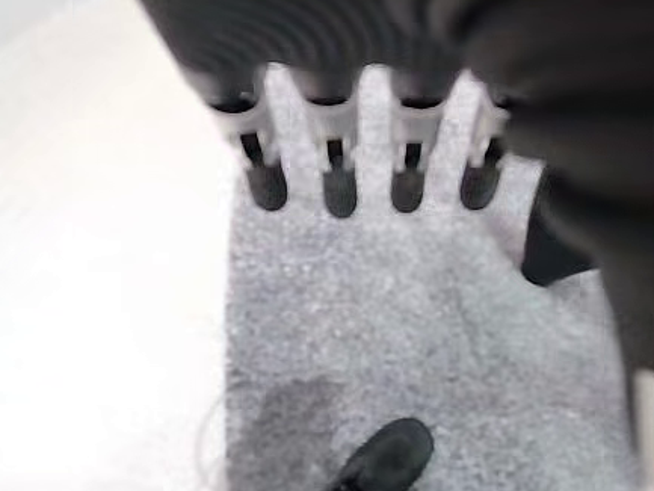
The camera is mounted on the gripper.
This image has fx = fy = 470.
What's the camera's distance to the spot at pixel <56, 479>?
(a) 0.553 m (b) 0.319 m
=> (a)
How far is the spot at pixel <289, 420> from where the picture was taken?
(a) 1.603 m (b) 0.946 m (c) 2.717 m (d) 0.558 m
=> (d)
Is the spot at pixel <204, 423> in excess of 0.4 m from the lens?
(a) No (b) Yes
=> (b)
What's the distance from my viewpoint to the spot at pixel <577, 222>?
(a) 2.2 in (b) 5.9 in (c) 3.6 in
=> (a)
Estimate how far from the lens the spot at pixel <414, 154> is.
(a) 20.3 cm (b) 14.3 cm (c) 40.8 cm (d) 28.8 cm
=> (b)
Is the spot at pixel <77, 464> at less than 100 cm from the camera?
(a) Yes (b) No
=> (a)
